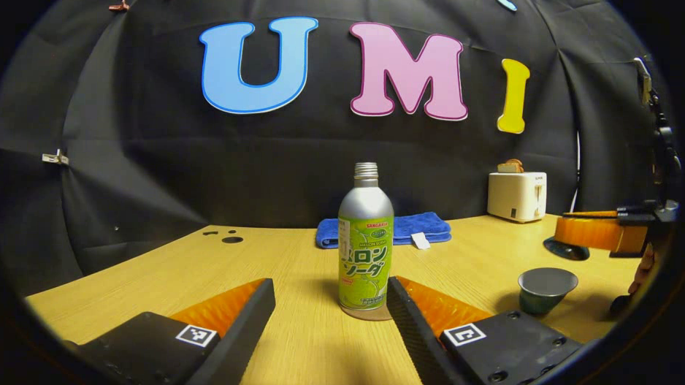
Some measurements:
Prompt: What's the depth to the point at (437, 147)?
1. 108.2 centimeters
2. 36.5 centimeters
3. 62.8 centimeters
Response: 3.

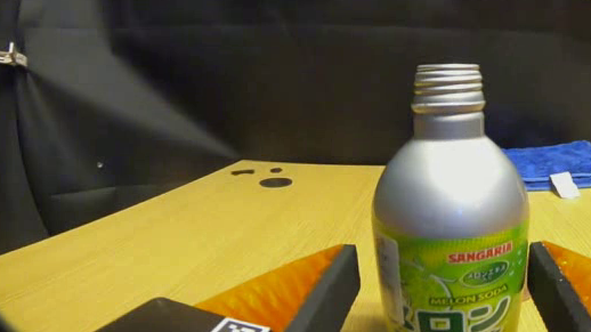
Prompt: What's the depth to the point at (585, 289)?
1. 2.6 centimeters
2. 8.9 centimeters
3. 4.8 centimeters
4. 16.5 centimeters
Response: 2.

